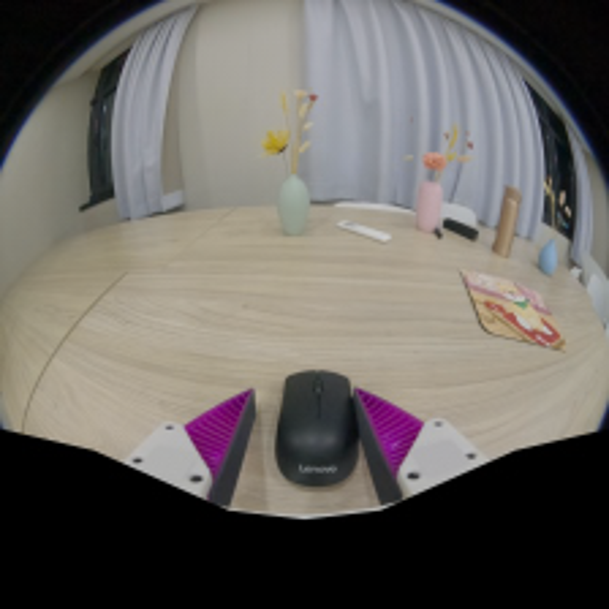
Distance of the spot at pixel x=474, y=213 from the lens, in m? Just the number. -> 1.055
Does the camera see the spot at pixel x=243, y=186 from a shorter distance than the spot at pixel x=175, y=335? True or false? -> False.
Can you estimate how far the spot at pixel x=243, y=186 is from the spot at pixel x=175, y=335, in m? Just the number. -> 1.080
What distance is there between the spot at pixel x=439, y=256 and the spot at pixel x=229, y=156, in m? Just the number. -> 1.091
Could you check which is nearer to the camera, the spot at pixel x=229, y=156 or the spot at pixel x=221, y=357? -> spot at pixel x=221, y=357
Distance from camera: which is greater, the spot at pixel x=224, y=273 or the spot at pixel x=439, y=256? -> spot at pixel x=439, y=256
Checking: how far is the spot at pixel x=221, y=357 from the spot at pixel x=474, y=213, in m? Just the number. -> 1.482
